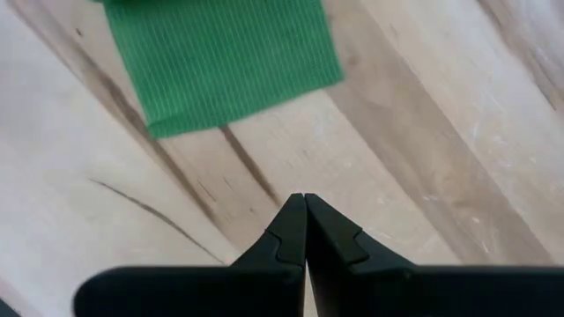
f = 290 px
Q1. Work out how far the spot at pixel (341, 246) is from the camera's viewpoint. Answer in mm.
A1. 66 millimeters

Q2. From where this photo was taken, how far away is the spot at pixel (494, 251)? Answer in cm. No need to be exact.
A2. 16 centimeters

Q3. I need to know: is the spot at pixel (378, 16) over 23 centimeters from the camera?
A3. nope

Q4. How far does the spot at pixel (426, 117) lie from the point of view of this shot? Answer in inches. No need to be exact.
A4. 6 inches

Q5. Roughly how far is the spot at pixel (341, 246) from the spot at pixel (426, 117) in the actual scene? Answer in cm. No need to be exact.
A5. 12 centimeters

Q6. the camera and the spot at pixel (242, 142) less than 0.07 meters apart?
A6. nope

